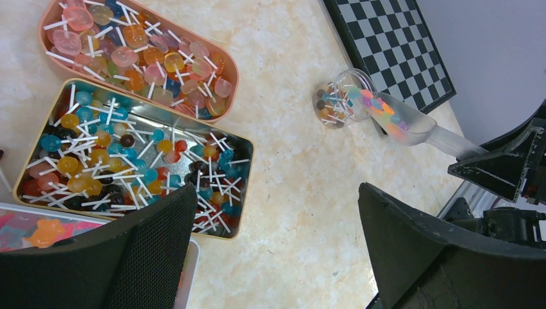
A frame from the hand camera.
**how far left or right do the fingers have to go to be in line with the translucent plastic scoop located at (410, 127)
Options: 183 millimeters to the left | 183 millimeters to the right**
183 millimeters to the right

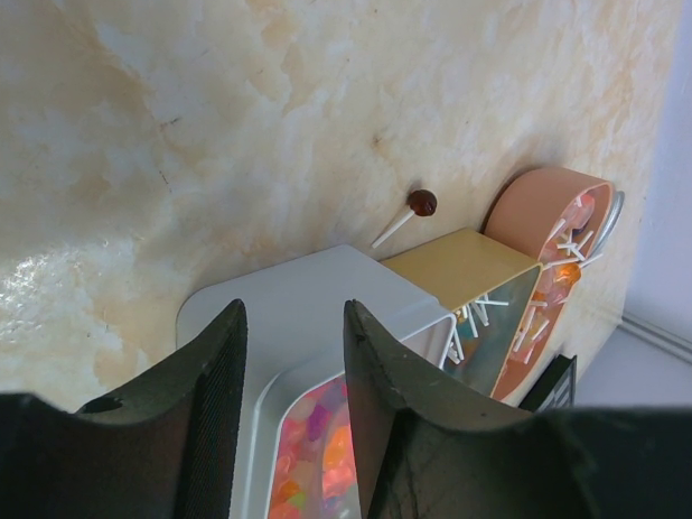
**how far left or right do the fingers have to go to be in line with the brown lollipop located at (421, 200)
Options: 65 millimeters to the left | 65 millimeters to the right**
65 millimeters to the right

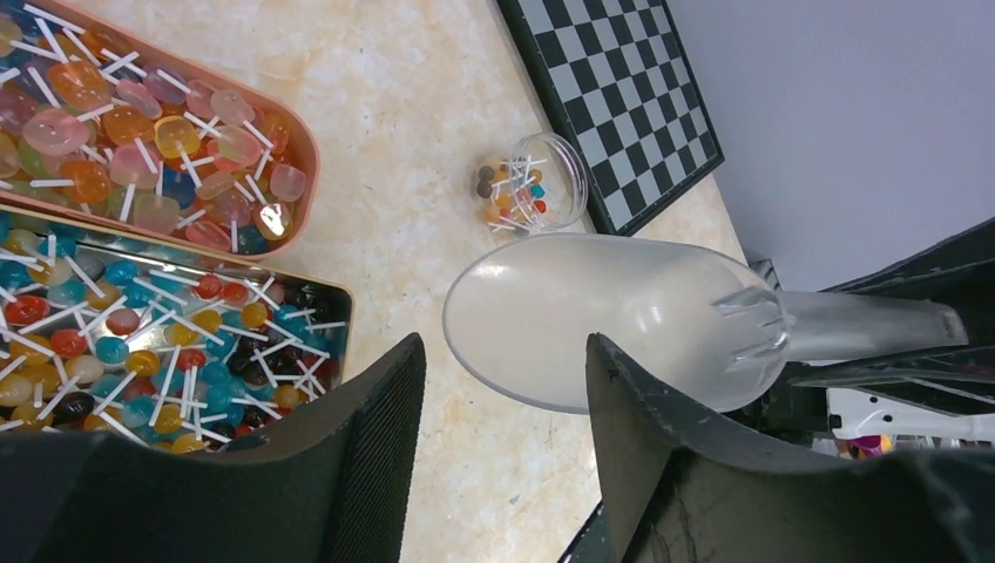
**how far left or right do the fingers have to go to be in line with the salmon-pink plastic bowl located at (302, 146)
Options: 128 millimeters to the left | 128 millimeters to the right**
128 millimeters to the left

